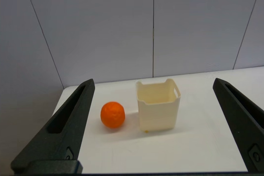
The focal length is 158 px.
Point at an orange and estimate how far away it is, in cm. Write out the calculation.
Position in the image: (112, 114)
Endpoints: (111, 101), (114, 128)
Size in the image = √((114 − 111)² + (128 − 101)²) = 27 px
Actual size ≈ 8.1 cm
Depth = focal length × actual size ÷ size in the image = 158 × 8.1 ÷ 27 = 47.4 cm
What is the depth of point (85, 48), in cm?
60.5
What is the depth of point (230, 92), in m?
0.10
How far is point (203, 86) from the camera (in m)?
0.66
